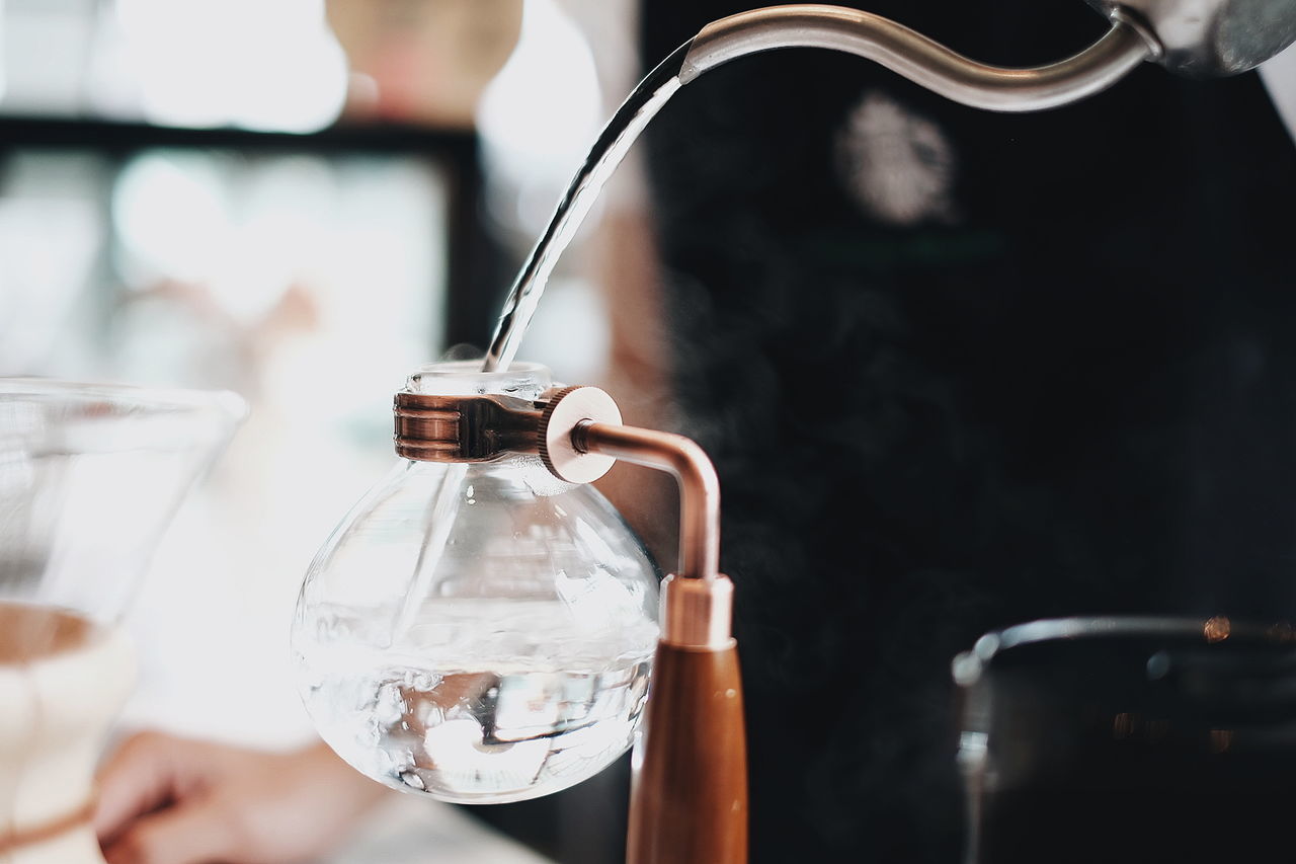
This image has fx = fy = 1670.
| the glass carafe at x=480, y=620 depth value | 18.4 in |
| range to the copper tube at x=683, y=474 | 16.7 in |
| the copper tube at x=683, y=474 measured width | 0.4 in |
| width of the glass carafe at x=480, y=620 | 4.0 in |
